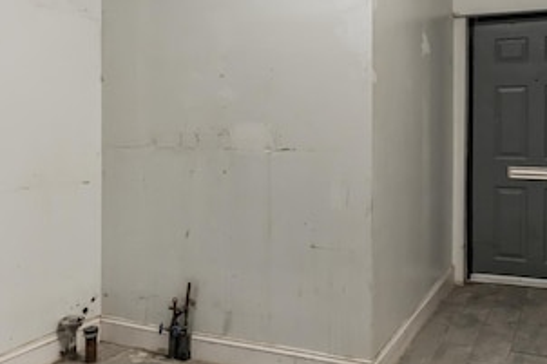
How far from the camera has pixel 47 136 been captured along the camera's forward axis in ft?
9.94

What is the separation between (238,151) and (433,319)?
1.77 meters

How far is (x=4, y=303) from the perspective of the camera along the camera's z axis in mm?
2863

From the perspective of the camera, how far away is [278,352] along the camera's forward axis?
2.84m

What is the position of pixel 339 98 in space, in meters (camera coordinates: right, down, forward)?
(0.33, -0.40, 2.60)

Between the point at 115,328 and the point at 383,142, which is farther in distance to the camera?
the point at 115,328

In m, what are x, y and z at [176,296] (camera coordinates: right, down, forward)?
(-0.52, 0.62, 3.14)

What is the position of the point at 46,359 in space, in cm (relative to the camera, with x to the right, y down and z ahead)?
(-116, 91, 308)

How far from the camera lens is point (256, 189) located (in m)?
2.86

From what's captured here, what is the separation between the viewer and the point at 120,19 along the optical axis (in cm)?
322

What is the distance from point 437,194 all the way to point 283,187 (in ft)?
5.11

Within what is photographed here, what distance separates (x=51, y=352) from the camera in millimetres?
3104

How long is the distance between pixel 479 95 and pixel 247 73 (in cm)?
235

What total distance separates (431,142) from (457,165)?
79cm

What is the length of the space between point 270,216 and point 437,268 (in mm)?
1654

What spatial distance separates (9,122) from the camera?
112 inches

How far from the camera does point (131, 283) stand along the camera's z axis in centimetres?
329

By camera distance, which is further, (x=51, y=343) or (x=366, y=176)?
(x=51, y=343)

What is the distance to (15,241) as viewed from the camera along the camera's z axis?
9.52ft

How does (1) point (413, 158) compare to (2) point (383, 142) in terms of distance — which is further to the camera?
(1) point (413, 158)

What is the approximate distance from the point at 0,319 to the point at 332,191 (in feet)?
5.61
